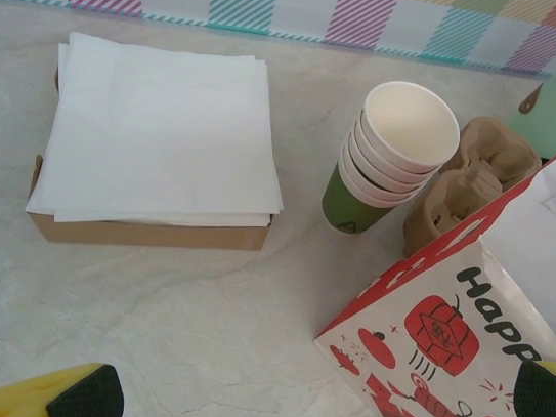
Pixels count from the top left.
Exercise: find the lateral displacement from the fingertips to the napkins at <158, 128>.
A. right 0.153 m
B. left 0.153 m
B
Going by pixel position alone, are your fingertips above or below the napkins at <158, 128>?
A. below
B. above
A
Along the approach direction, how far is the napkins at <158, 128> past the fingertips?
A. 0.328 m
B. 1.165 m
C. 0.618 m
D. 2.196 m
A
